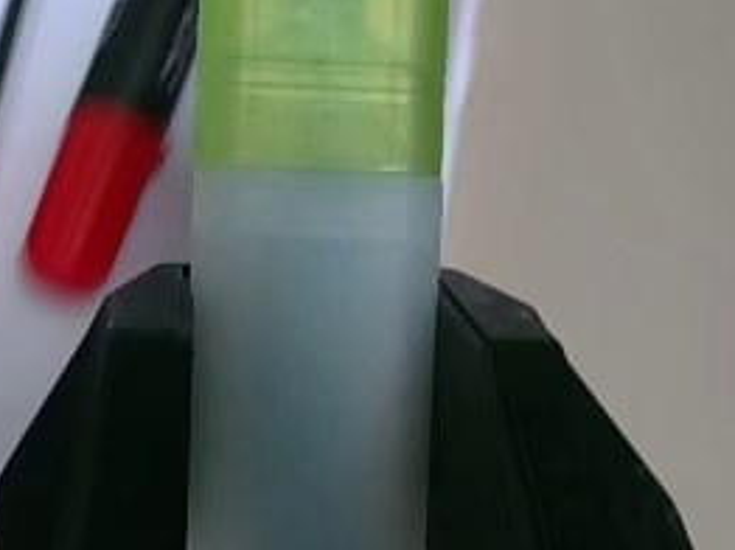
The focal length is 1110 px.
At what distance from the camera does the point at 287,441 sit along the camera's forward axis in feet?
0.349

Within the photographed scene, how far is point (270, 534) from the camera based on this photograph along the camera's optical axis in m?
0.106

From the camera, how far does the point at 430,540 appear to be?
111mm

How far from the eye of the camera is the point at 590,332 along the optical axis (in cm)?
20.4

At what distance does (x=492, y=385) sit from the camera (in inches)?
3.94

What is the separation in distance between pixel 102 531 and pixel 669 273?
0.150 metres

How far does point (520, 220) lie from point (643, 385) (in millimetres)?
37

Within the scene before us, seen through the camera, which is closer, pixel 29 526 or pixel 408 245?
pixel 29 526

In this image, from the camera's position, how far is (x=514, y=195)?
21.1 cm

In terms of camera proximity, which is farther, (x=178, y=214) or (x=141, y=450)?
(x=178, y=214)

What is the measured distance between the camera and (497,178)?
211 mm

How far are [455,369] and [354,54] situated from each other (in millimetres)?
32

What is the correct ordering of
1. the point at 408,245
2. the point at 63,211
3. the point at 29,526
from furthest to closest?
the point at 63,211 > the point at 408,245 > the point at 29,526

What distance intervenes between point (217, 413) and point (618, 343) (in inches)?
4.46

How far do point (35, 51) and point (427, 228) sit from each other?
12.5 centimetres

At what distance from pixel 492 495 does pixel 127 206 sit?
0.395 feet

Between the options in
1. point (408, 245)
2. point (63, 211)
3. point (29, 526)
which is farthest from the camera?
point (63, 211)

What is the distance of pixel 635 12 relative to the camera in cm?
22.2

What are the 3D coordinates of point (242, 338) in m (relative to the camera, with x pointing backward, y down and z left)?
(-0.107, 0.006, 0.012)

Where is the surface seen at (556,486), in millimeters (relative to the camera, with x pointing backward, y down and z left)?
(-89, 17, -14)

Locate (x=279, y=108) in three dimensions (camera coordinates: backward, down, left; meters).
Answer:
(-0.106, -0.016, 0.009)

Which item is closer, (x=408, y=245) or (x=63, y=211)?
(x=408, y=245)

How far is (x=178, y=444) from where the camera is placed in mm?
88
